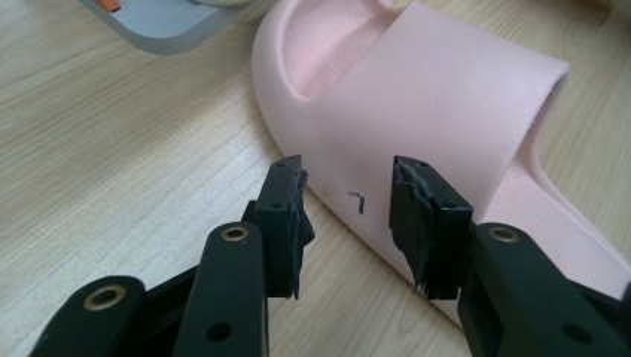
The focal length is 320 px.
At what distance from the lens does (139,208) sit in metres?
0.146

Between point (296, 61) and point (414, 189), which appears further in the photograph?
point (296, 61)

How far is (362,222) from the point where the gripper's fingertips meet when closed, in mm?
41

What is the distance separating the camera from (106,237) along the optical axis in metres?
0.138

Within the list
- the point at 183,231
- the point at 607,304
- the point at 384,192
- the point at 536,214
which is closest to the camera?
the point at 607,304

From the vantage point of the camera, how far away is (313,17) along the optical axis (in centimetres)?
16.6

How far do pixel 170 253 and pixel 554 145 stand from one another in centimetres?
25.2

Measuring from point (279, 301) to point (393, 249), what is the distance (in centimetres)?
5.7

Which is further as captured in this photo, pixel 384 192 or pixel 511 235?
pixel 384 192

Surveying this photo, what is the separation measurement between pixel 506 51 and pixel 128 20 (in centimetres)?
18.0

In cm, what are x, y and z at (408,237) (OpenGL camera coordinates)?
(2.5, -1.6, -8.9)

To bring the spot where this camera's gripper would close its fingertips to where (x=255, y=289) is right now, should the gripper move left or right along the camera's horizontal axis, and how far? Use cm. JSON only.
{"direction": "left", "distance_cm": 2.1}

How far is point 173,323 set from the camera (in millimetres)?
64

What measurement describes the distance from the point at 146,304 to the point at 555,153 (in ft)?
0.847

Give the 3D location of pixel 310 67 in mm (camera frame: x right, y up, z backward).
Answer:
(-3, 58, -167)

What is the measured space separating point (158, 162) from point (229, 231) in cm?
10.1

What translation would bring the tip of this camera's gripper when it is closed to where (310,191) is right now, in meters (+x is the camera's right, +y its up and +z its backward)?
(-0.013, -0.005, -0.057)

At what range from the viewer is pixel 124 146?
154 millimetres

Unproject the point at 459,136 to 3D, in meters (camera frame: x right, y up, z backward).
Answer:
(0.053, 0.016, -0.120)

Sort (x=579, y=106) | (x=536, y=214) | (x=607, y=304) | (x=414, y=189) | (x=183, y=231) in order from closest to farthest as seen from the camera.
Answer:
(x=607, y=304), (x=414, y=189), (x=183, y=231), (x=536, y=214), (x=579, y=106)

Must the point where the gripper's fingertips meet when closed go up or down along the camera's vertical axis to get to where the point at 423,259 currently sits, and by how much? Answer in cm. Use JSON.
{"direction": "down", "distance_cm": 1.8}

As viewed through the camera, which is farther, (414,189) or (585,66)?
(585,66)

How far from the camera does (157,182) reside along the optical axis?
0.497 ft

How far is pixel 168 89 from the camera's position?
0.555ft

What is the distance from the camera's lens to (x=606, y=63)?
274 mm

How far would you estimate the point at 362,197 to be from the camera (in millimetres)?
140

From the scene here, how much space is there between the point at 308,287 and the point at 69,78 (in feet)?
0.513
